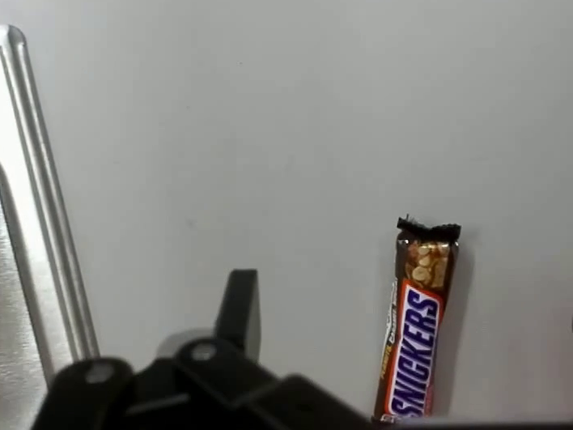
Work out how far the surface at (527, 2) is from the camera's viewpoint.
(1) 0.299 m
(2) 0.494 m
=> 1
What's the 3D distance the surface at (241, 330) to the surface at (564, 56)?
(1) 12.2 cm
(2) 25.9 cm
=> 2
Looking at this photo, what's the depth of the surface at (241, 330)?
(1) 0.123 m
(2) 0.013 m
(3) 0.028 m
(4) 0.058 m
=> 1
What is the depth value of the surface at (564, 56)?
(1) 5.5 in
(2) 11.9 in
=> 2
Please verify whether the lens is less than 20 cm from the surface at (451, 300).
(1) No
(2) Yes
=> 1
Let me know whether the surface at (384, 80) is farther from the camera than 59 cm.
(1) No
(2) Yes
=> 1
